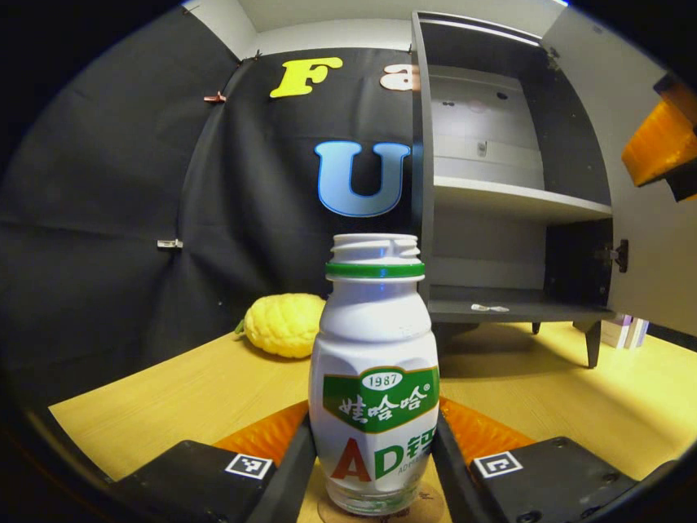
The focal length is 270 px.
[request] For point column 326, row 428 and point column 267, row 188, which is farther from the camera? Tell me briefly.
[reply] I'd go with point column 267, row 188.
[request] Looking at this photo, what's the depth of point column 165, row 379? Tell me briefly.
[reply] I'd say 29.2 cm.
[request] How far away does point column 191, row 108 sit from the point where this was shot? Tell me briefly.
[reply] The camera is 74.9 cm from point column 191, row 108.
